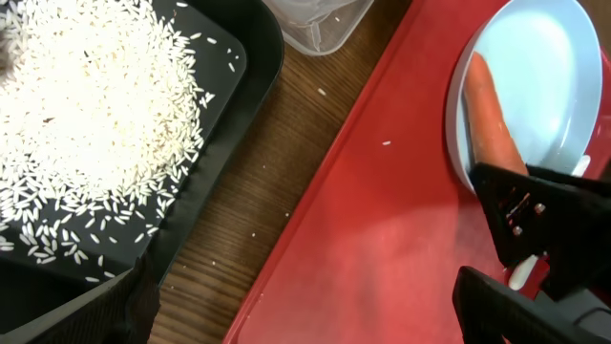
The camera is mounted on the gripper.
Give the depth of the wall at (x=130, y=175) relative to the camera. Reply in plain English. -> I can't answer that: there isn't a wall in the photo.
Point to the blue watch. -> No blue watch in view, so I can't say.
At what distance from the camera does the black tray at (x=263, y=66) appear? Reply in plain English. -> The depth at the black tray at (x=263, y=66) is 17.2 centimeters.
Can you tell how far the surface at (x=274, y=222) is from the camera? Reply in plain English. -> The surface at (x=274, y=222) sits 21.7 centimeters from the camera.
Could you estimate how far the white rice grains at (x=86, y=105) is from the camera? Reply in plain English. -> The range from the camera to the white rice grains at (x=86, y=105) is 16.1 centimeters.
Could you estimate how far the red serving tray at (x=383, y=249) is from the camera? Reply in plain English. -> From the viewpoint of this photo, the red serving tray at (x=383, y=249) is 25.6 centimeters away.
